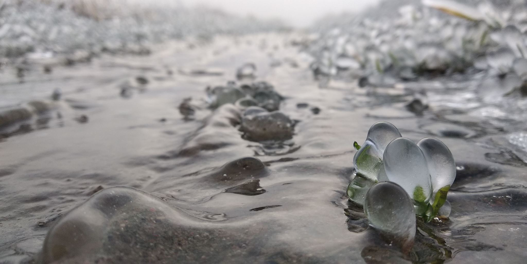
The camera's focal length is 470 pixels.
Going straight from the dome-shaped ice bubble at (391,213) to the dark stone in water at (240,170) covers 7.9 cm.
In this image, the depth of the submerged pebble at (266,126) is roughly 25.8 cm.
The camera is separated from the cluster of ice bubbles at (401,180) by 14.1 cm.
